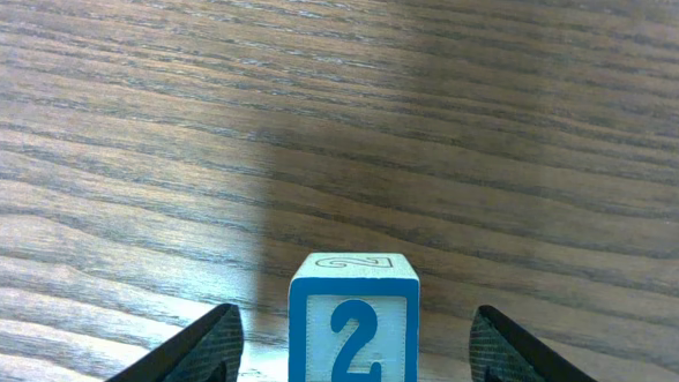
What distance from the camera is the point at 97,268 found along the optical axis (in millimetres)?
119

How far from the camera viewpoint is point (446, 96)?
11.3 cm

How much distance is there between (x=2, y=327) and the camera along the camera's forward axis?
121mm

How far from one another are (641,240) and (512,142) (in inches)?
1.97

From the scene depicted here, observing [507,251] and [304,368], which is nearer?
[304,368]

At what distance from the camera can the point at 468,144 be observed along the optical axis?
0.113m

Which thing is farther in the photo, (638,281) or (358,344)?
(638,281)

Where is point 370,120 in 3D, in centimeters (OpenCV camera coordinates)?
(0.9, -2.2, 11.5)

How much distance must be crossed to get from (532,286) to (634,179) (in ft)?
0.149

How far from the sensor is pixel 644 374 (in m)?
0.111

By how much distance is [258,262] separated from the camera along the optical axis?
0.117m

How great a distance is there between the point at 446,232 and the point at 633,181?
0.195 ft

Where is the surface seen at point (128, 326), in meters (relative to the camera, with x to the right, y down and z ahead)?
(-0.066, 0.042, 0.119)

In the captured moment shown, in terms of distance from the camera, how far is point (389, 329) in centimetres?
8.3

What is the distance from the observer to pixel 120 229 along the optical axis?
119mm

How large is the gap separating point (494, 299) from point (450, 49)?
78 mm

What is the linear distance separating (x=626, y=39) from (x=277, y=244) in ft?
0.405

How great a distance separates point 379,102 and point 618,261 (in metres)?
0.088

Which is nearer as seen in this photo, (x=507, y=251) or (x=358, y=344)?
(x=358, y=344)

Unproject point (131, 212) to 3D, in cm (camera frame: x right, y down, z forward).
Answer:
(-6.5, 0.7, 11.9)

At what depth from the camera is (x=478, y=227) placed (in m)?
0.113
